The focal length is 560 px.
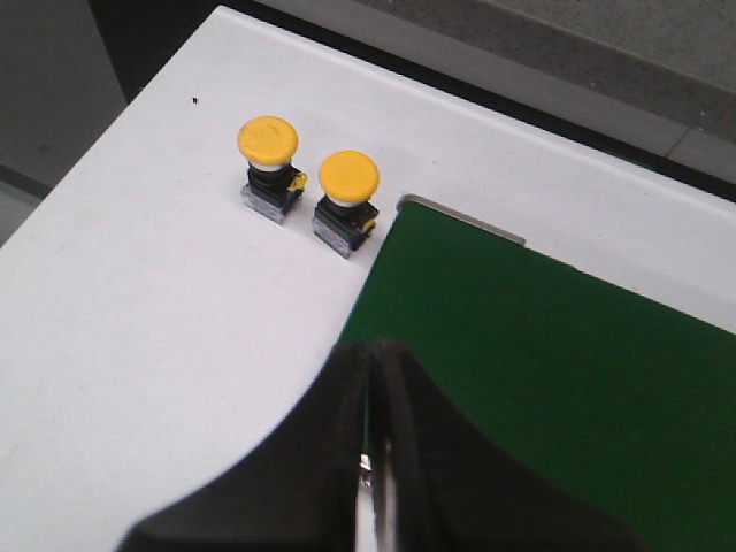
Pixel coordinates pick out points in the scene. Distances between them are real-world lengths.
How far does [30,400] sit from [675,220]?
1.544 feet

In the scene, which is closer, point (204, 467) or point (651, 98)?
point (204, 467)

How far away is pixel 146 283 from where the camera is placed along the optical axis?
38.1 cm

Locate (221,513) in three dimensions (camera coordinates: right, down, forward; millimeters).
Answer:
(-16, 28, 61)

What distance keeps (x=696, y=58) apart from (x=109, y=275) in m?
0.430

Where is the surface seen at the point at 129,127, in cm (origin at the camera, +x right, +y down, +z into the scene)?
(-18.7, -9.6, 44.3)

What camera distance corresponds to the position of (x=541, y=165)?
1.521ft

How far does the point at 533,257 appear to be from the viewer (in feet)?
1.120

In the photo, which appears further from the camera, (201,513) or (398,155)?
(398,155)

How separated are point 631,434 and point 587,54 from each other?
266 mm

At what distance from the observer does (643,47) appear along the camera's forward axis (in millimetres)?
398

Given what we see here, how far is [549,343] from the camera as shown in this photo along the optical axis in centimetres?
31.5

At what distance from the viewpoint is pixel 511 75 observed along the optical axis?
46.6 centimetres

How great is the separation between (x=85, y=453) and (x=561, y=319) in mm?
283

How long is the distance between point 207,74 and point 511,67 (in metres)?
0.252

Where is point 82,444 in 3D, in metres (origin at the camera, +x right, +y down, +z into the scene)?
(-0.165, 0.112, 0.328)

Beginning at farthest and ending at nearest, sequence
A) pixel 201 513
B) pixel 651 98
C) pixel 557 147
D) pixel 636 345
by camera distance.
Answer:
1. pixel 557 147
2. pixel 651 98
3. pixel 636 345
4. pixel 201 513

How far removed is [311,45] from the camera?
50.7 cm

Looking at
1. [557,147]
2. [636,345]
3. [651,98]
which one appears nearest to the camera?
[636,345]

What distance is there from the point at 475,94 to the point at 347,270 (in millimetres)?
207

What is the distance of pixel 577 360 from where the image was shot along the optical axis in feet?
1.024

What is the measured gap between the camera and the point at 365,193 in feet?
1.135
